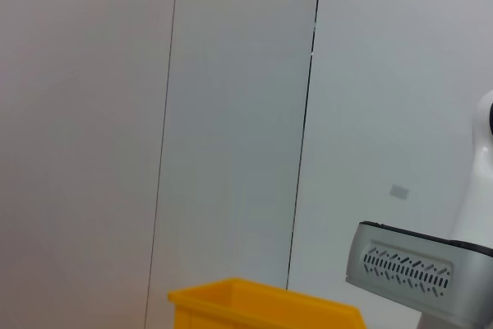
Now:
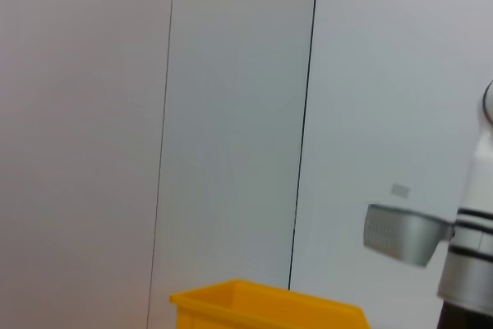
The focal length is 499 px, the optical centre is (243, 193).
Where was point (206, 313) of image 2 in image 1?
[204, 312]
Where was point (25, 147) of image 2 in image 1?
[26, 144]
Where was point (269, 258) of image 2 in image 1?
[268, 258]
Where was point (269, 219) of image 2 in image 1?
[268, 218]
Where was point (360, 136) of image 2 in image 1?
[360, 137]
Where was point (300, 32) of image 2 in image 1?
[302, 32]
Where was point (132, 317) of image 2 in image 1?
[130, 314]
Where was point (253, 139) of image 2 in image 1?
[253, 138]
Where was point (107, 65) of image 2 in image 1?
[109, 63]
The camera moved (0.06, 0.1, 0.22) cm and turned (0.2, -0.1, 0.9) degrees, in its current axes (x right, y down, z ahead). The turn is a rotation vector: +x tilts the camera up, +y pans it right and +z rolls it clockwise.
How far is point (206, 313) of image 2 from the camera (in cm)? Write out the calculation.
Match in image 1: (204, 312)
Lens distortion: small
Corrected for the turn = (204, 312) rotated by (-0.2, 0.1, -0.9) degrees = (207, 314)
Parallax in x = 207 − 206 = 1 px, too small to triangulate
Estimated depth ≈ 55.1 cm
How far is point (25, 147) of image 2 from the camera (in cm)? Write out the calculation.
Match in image 1: (26, 144)
Lens distortion: small
Corrected for the turn = (26, 144) rotated by (-0.2, 0.1, -0.9) degrees = (26, 149)
Parallax in y = 149 − 147 = 2 px, too small to triangulate
Estimated depth ≈ 48.6 cm
